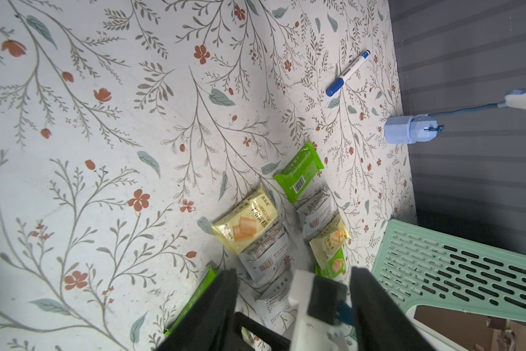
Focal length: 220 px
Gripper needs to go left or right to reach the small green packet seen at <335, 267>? For the small green packet seen at <335, 267>, it's right.
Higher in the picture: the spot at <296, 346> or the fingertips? In the picture, the fingertips appear higher than the spot at <296, 346>.
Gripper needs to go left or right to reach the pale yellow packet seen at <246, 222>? For the pale yellow packet seen at <246, 222>, it's left.
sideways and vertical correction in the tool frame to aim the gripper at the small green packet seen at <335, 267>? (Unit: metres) The alignment correction needed for the small green packet seen at <335, 267> in the gripper frame is 0.082 m right and 0.262 m down.
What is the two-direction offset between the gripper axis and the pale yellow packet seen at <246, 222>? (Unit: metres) The in-plane displacement from the gripper axis to the pale yellow packet seen at <246, 222> amounts to 0.056 m left and 0.108 m down.
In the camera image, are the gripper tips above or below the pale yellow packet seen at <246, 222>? The gripper tips appear below the pale yellow packet seen at <246, 222> in the camera image.
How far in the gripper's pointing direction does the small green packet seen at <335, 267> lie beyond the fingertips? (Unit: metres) Still 0.207 m.
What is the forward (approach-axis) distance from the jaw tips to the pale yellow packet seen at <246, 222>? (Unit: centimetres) 15.1 cm forward.
